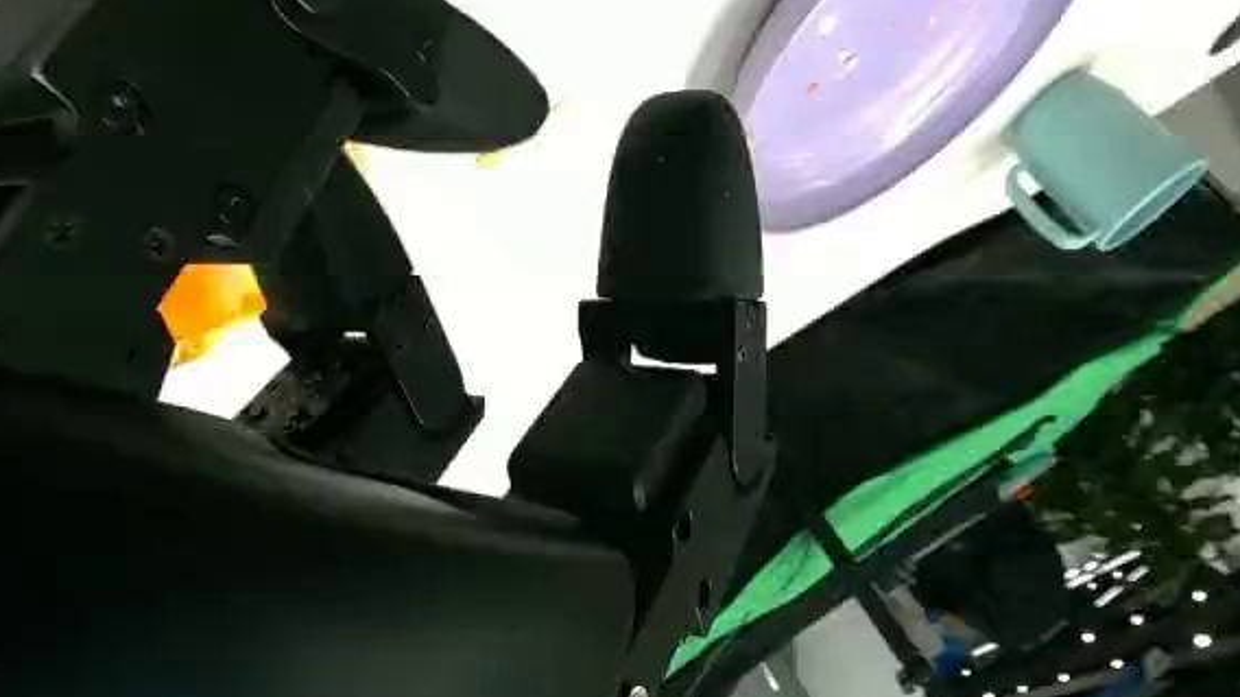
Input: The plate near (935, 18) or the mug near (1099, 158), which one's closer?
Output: The plate.
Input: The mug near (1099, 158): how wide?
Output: 11.5 centimetres.
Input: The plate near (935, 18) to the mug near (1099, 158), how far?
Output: 21.4 centimetres.
